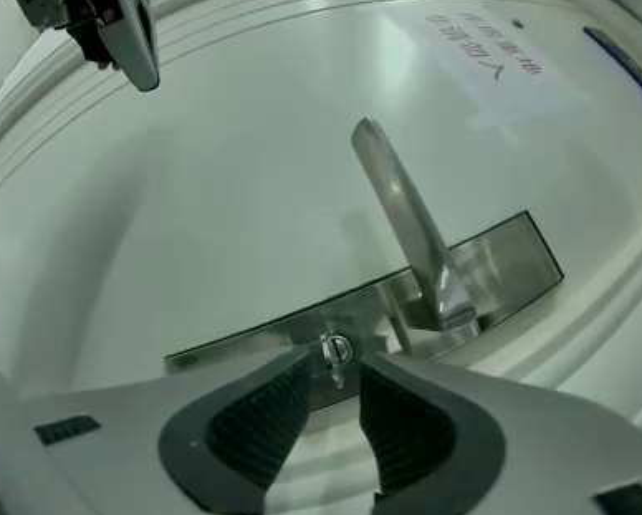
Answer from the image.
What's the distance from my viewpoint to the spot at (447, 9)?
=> 28.3cm.
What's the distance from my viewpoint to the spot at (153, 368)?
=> 18.9cm.
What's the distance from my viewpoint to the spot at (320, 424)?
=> 15.9cm.
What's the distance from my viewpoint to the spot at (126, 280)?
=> 21.2cm.
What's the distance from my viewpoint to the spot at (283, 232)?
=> 20.7cm.
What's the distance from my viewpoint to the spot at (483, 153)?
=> 20.5cm.
